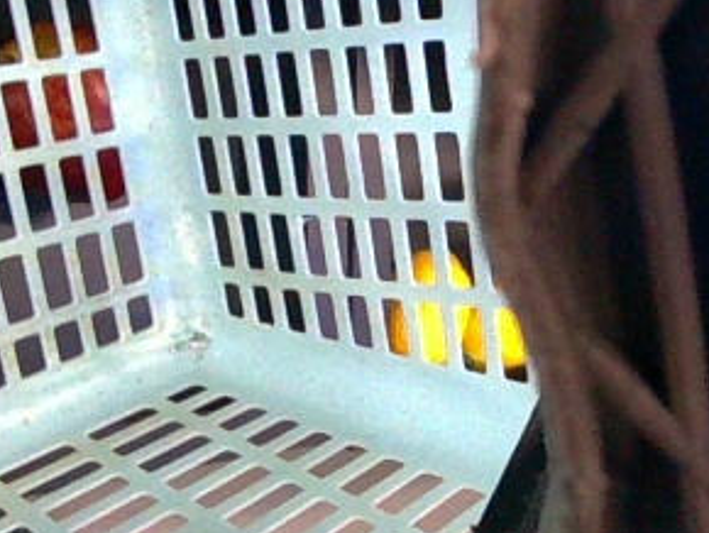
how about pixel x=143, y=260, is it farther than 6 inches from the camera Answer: yep
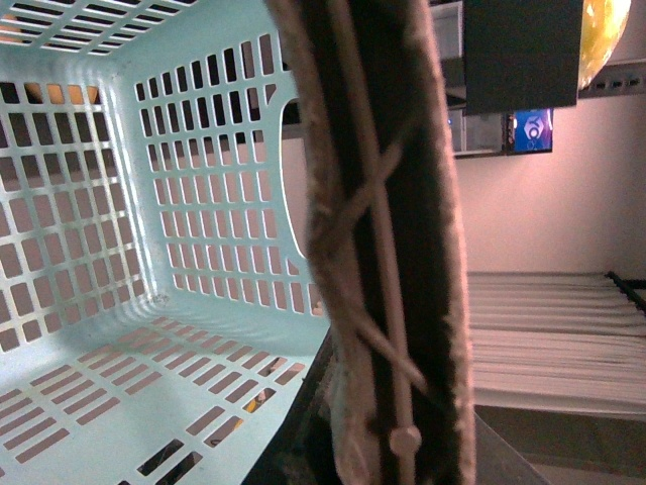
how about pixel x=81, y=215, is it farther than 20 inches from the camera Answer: nope
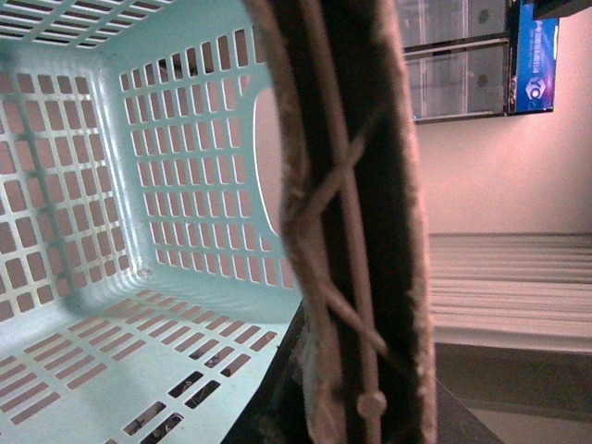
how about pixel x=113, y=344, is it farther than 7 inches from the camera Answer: yep
